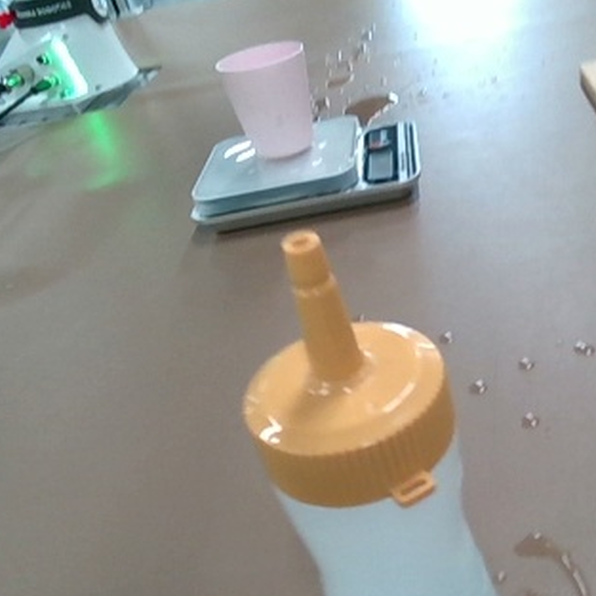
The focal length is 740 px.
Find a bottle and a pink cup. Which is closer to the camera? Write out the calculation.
Bottle: at (349, 410), depth ≈ 17.2 cm
Pink cup: at (263, 77), depth ≈ 60.6 cm
Depths: 17.2 < 60.6
Closer: bottle
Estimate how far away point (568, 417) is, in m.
0.39
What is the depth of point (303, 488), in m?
0.17
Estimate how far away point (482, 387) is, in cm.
42.2
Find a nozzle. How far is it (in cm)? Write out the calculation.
Pixel: (332, 347)
Endpoints: (293, 232), (342, 379)
Size in pixels = √((342 − 293)² + (379 − 232)²) = 155 px
True size ≈ 3.7 cm
Depth = focal length × true size ÷ size in pixels = 740 × 3.7 ÷ 155 = 17.7 cm
